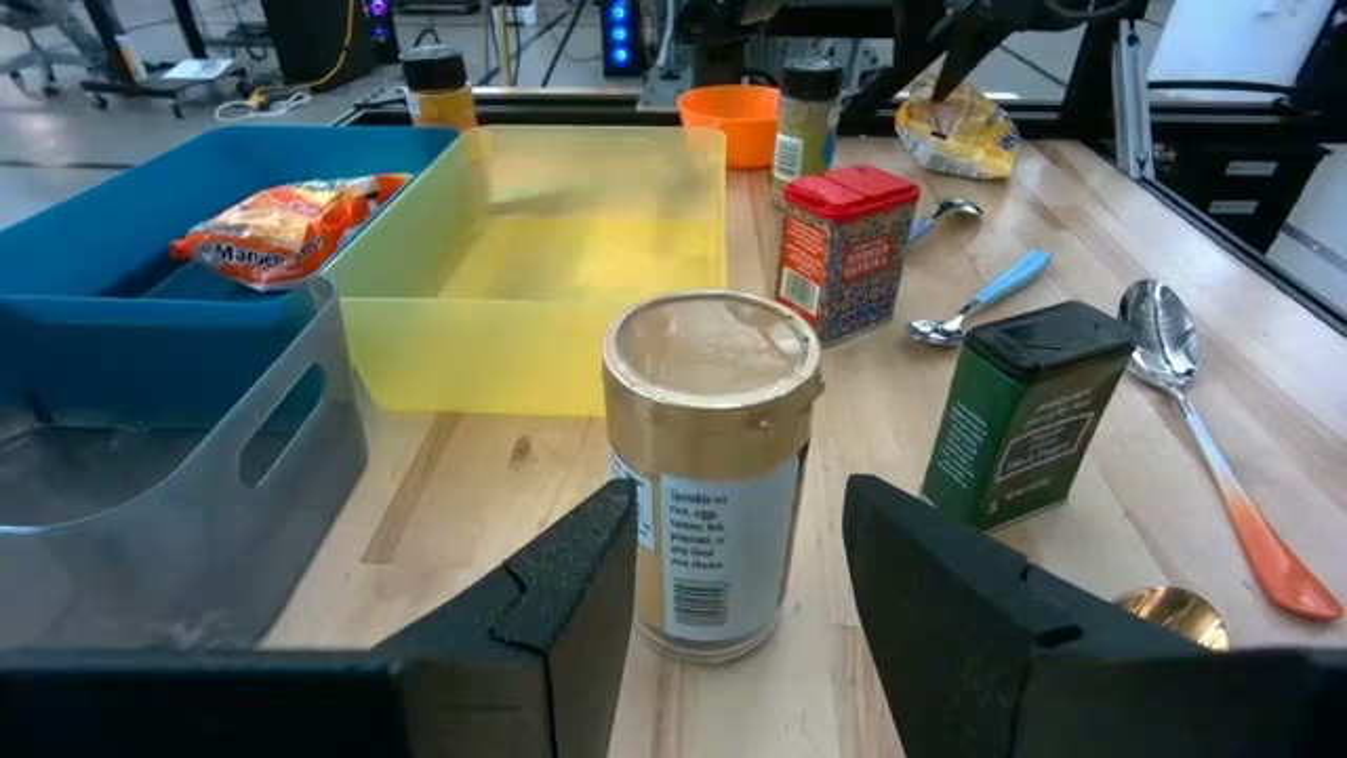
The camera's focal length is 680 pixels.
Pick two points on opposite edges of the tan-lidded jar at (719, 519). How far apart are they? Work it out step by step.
True span ≈ 12.2 cm
Edge pixels: (708, 290), (727, 660)
Span in pixels = sqrt((727 - 708)^2 + (660 - 290)^2) = 370 px
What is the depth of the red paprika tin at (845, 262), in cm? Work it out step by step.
True span ≈ 9.3 cm
Edge pixels: (840, 339), (853, 167)
Span in pixels = sqrt((853 - 840)^2 + (339 - 167)^2) = 172 px
Distance from the camera = focal length * true span / span in pixels = 680 * 9.3 / 172 = 36.8 cm
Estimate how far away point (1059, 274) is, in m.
0.45
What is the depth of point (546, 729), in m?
0.06
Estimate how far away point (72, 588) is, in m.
0.18
